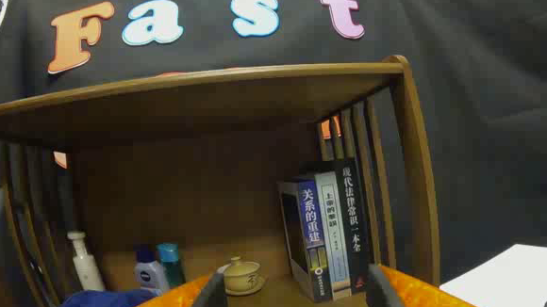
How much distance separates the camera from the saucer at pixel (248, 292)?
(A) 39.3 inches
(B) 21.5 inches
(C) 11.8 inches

(B) 21.5 inches

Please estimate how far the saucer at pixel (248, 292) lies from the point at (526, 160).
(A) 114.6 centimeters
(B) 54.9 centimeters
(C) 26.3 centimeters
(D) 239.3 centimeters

(A) 114.6 centimeters

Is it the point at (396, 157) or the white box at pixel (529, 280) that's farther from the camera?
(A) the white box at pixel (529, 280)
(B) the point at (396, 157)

(B) the point at (396, 157)

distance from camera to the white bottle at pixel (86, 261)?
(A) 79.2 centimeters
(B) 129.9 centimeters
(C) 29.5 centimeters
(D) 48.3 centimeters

(D) 48.3 centimeters

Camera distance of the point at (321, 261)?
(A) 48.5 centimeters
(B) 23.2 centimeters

(A) 48.5 centimeters

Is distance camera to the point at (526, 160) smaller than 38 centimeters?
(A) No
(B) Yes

(A) No

